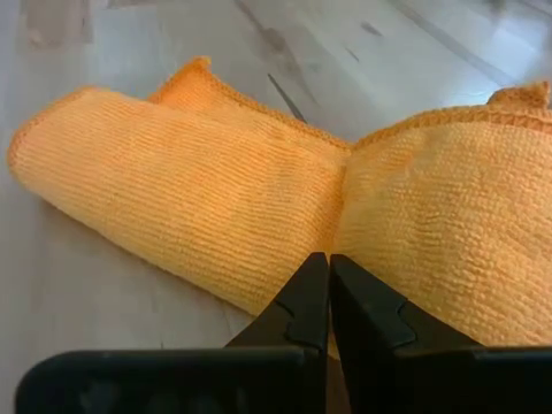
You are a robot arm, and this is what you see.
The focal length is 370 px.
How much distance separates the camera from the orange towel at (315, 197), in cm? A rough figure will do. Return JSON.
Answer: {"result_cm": 13}
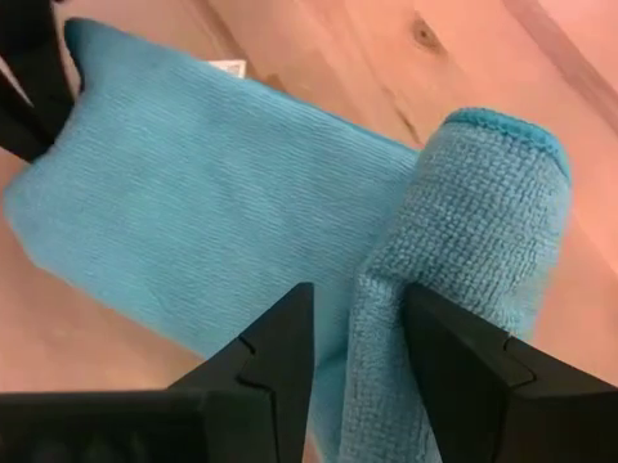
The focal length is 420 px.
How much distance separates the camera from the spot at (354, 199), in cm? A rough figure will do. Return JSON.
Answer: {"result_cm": 14}
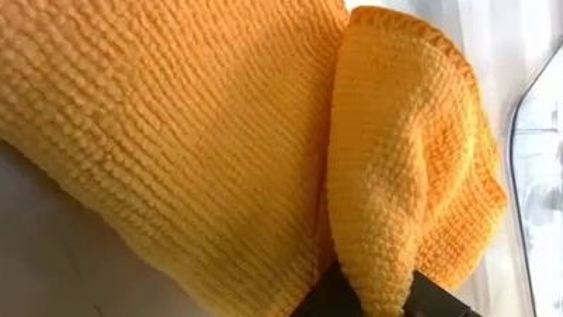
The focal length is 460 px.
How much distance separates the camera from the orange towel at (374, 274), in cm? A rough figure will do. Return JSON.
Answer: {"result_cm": 8}
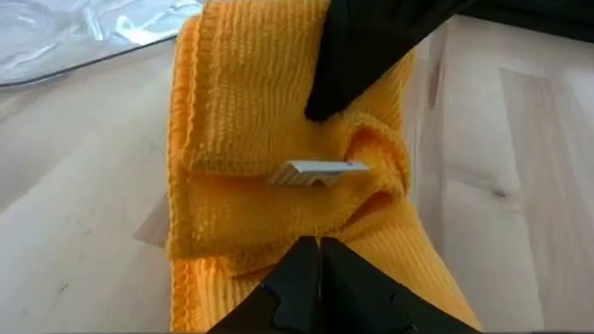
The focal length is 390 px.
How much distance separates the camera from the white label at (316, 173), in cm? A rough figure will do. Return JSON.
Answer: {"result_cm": 11}
